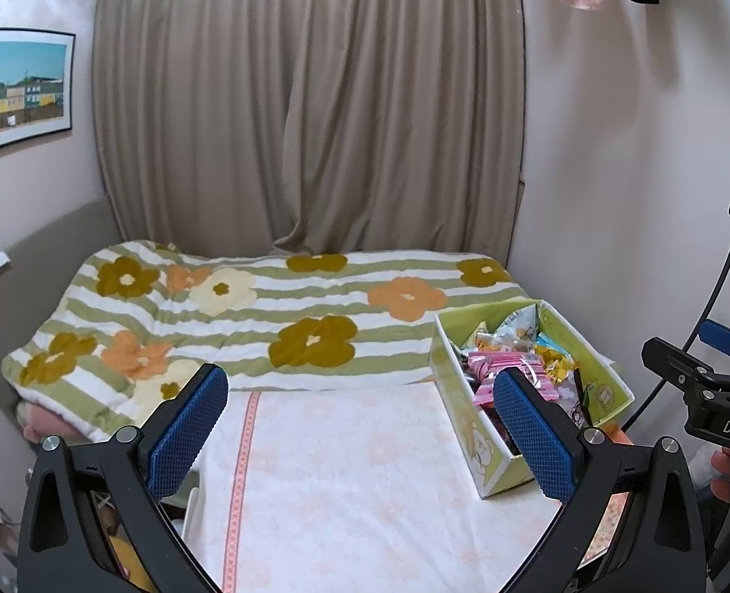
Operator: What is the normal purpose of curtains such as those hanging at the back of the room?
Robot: Curtains are normally used to block light and provide privacy.
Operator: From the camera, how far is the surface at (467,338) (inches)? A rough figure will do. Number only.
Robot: 22
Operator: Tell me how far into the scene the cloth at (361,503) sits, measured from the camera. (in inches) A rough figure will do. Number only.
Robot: 14
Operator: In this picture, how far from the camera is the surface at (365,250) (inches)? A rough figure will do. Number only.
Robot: 60
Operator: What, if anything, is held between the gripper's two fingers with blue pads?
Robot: The gripper is not holding anything.
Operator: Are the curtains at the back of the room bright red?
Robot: No, the curtains are not bright red.
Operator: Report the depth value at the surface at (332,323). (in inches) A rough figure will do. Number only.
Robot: 40
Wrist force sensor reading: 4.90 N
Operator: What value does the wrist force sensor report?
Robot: The wrist force sensor reports 4.90 N.
